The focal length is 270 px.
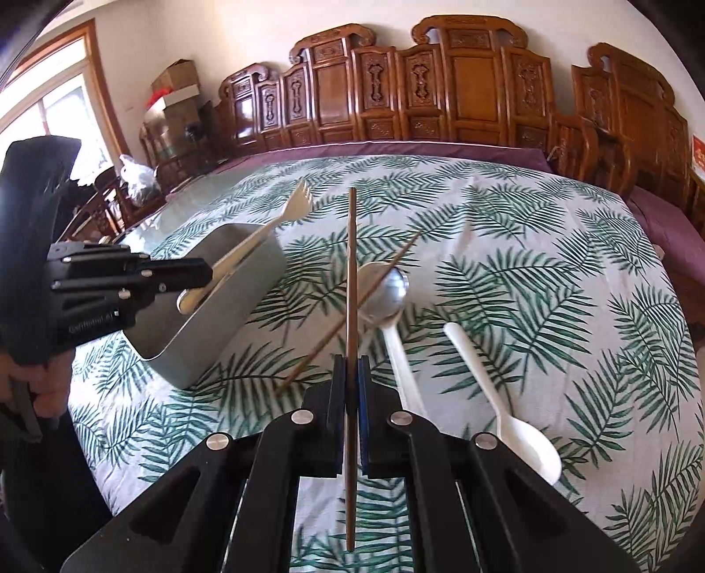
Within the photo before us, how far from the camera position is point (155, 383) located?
9.21 inches

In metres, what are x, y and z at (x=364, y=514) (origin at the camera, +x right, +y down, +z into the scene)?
(0.008, 0.138, 0.132)

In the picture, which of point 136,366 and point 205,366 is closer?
point 205,366

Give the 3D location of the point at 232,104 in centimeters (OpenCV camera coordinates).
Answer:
(-82.4, -134.3, 140.0)

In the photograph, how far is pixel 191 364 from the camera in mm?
219

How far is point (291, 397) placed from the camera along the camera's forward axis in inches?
8.05

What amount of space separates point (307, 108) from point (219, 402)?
151.0cm

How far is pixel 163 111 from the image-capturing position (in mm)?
1217

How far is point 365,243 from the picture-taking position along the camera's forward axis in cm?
33.3

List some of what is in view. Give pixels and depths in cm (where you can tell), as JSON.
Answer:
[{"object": "fork", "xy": [282, 216]}, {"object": "brown chopstick", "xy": [351, 287]}, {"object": "tray", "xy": [238, 282], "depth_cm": 25.8}, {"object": "leaf-patterned tablecloth", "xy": [529, 265], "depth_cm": 25.4}, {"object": "metal spoon", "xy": [388, 293], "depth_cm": 23.5}, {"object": "carved wooden bench", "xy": [441, 88], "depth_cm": 86.4}]

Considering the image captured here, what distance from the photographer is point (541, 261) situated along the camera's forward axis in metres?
0.25

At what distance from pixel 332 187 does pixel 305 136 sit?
109.9 cm

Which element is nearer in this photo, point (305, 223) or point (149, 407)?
point (149, 407)

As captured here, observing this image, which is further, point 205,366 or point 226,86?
point 226,86

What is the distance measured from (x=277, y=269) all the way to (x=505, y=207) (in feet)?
1.10

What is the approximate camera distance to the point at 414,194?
1.343ft

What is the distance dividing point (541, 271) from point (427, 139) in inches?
41.20

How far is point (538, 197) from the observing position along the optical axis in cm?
35.3
